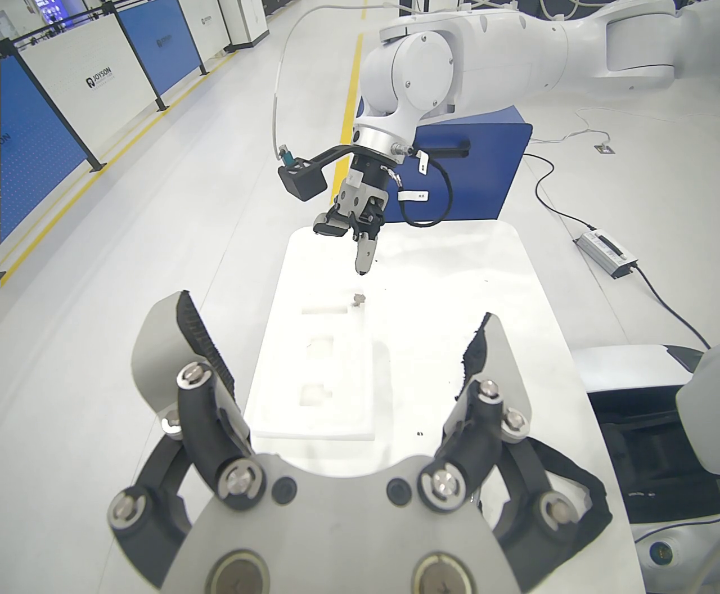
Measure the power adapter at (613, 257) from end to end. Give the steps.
Real size ~ 28.4 cm
Edges: (585, 232), (630, 272)
Size in the image = sqrt((630 - 585)**2 + (272 - 232)**2) = 60 px
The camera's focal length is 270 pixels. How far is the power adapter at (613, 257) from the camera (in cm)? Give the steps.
Distance from the camera = focal length * real size / size in the image = 270 * 28.4 / 60 = 127.8 cm
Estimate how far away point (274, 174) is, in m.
2.07
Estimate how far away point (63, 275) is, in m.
1.69
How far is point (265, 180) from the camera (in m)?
2.03
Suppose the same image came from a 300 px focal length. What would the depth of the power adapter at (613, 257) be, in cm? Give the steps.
Distance from the camera = focal length * real size / size in the image = 300 * 28.4 / 60 = 142.0 cm
